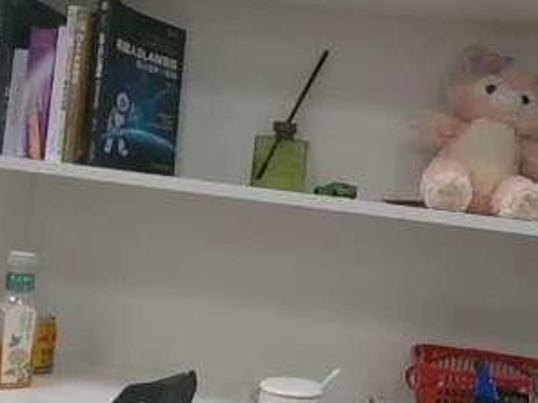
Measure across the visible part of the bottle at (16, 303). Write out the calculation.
Actual span ≈ 20.1 cm
Edges: (9, 387), (21, 251)
Apparent span = sqrt((21 - 9)^2 + (387 - 251)^2) = 137 px
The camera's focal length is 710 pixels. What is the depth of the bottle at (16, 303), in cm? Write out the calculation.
Depth = focal length * actual span / apparent span = 710 * 20.1 / 137 = 104.2 cm
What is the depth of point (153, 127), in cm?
117.0
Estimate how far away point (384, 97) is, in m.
1.214
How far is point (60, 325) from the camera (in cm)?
126.5
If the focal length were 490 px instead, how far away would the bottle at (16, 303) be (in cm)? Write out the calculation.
Depth = focal length * actual span / apparent span = 490 * 20.1 / 137 = 71.9 cm
